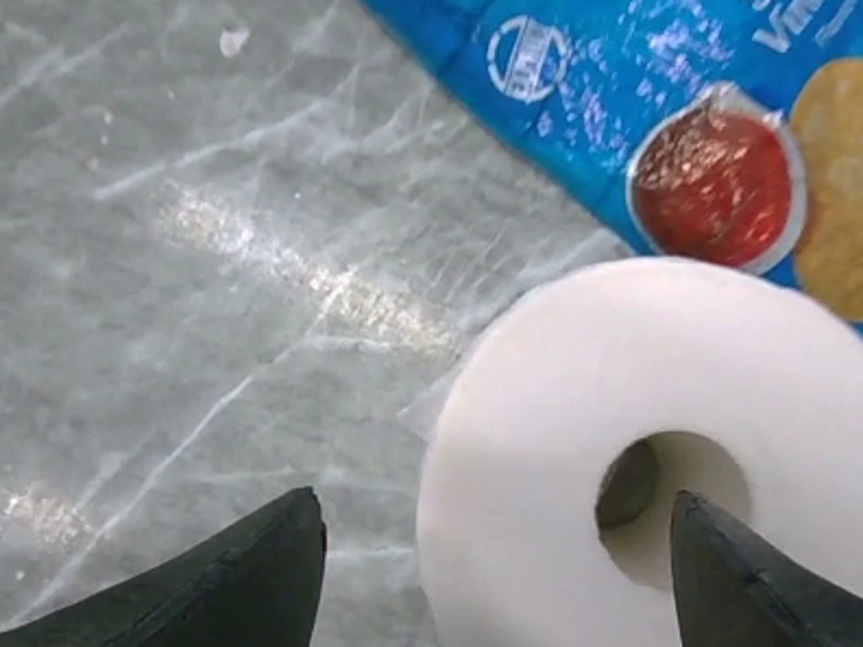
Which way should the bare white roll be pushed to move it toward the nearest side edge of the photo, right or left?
Right
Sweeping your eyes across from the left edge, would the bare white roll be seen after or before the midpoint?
After
